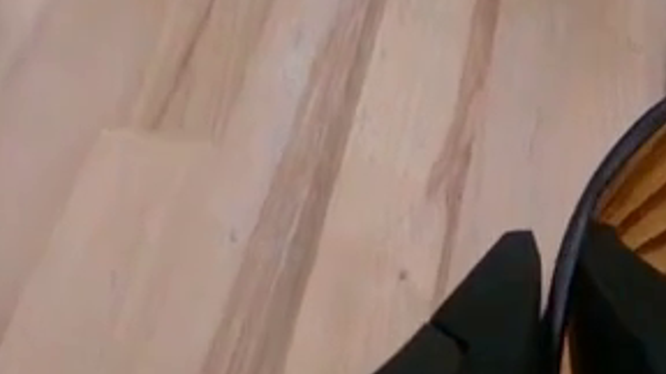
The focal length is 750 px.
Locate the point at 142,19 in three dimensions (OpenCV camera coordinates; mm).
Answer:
(-77, -70, 324)

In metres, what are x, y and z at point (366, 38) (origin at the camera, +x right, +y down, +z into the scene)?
(0.015, -0.062, 0.308)

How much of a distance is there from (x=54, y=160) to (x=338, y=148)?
0.105m

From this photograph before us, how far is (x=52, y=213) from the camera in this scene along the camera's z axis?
29.1 cm

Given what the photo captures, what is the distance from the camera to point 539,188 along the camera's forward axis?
273 millimetres

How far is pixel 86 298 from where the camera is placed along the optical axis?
27.7cm

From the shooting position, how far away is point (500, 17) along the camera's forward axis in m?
0.306

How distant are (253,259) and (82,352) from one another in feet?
0.201

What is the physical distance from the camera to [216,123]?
0.299m

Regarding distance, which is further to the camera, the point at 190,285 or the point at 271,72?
the point at 271,72

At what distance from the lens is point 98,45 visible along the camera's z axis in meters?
0.320

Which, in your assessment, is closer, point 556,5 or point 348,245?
point 348,245

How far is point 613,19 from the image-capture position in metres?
0.300

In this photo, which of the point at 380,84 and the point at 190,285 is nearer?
the point at 190,285

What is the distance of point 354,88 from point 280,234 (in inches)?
2.57

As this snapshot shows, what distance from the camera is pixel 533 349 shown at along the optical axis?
0.072 m

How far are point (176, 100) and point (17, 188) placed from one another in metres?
0.064

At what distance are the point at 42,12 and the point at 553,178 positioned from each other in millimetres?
220

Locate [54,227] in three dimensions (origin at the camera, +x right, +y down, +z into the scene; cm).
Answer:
(-9.6, 1.4, 28.9)

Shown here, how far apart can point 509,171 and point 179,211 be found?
0.401 feet

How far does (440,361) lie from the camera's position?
0.067m
